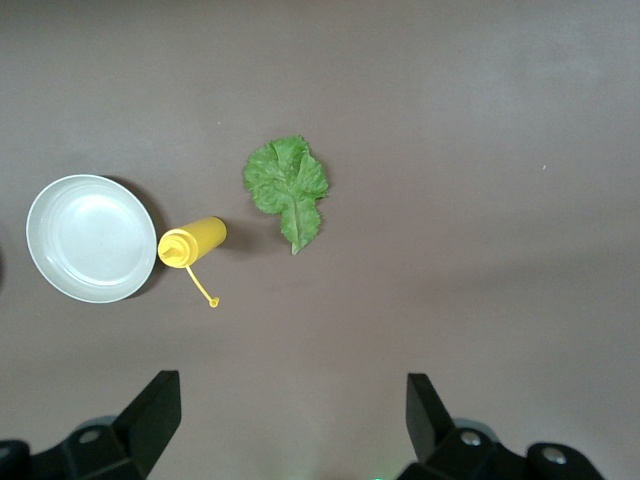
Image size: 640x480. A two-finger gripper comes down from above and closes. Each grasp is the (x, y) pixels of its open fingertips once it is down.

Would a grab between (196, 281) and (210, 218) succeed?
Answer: No

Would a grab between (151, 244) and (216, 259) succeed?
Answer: Yes

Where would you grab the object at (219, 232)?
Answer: [[171, 220], [199, 268]]

